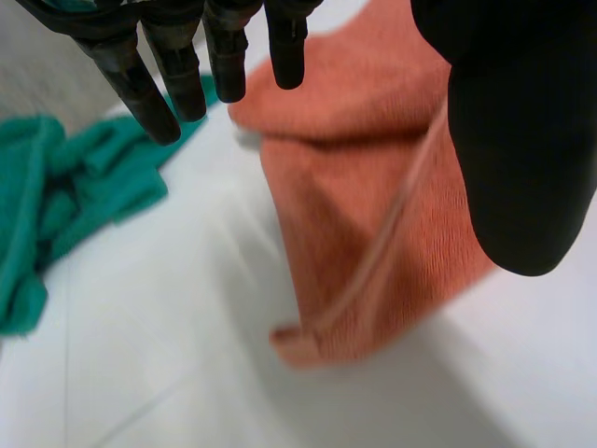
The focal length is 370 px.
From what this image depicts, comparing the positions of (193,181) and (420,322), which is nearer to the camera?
(420,322)

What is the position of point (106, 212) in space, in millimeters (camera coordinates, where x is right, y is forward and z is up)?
(-187, 354, 14)

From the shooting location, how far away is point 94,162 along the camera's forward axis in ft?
1.163

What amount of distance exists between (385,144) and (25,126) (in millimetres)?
384

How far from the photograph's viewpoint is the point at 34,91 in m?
0.567

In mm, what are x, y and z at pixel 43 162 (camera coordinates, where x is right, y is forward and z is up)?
(-256, 363, 64)

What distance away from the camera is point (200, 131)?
38.7 cm

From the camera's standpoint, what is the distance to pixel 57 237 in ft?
1.198

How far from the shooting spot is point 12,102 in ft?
1.846

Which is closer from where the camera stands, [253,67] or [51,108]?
[253,67]

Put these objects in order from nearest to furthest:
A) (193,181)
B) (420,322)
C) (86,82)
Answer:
1. (420,322)
2. (193,181)
3. (86,82)

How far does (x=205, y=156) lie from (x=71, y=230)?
0.155 metres

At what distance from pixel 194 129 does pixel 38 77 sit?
0.357m

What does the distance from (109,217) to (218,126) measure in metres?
0.141

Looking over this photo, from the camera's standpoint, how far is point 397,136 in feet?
0.871

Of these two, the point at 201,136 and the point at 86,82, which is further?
the point at 86,82

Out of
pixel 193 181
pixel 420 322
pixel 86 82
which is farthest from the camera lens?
pixel 86 82

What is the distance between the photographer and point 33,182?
0.354 meters

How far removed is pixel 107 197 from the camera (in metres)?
0.357

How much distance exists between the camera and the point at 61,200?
1.213ft

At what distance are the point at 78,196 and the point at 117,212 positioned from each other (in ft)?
0.197

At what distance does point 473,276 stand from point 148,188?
0.950 feet

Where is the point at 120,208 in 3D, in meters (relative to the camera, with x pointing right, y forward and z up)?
(-0.172, 0.350, 0.018)
